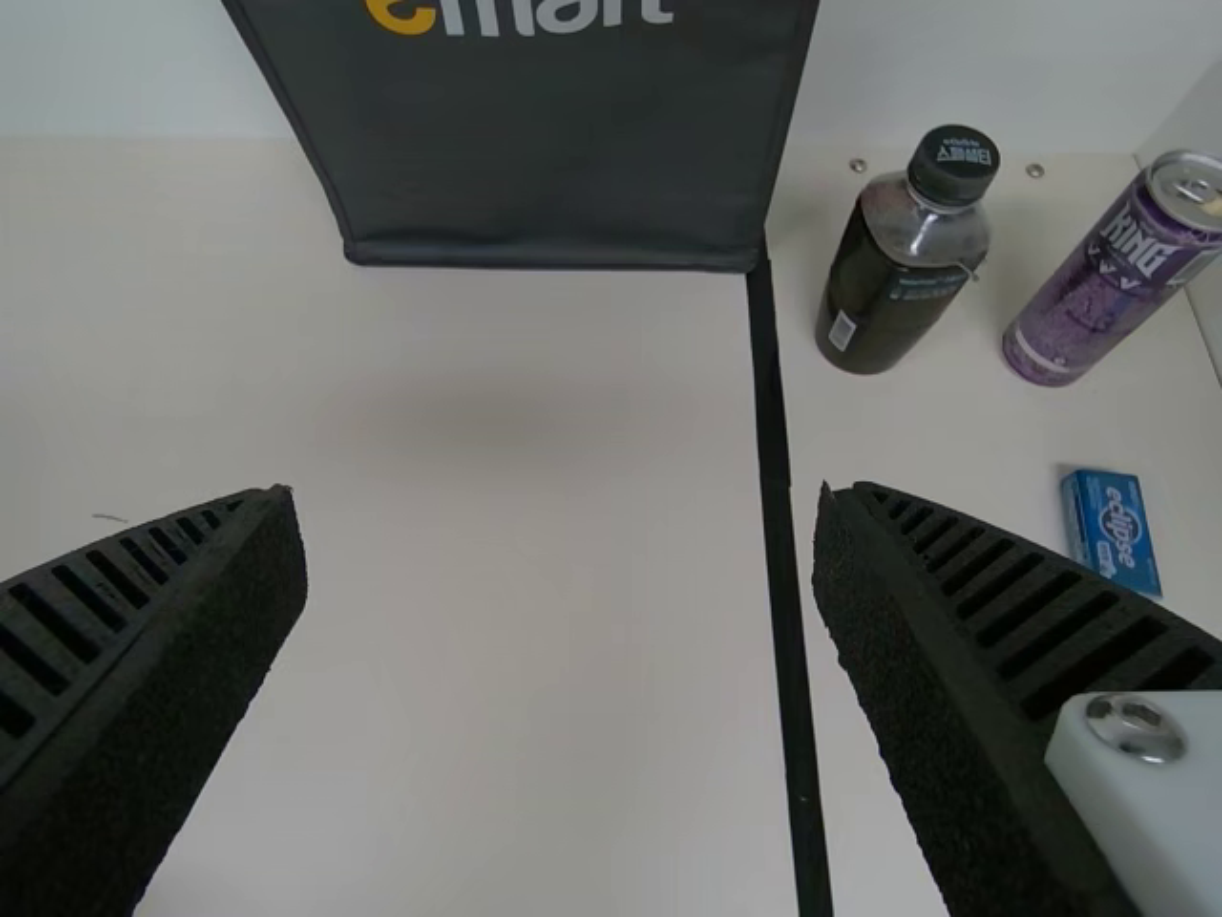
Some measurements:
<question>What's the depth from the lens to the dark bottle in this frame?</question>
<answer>roughly 39.6 cm</answer>
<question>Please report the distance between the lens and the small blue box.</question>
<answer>roughly 44.9 cm</answer>
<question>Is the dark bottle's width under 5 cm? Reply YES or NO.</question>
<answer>NO</answer>
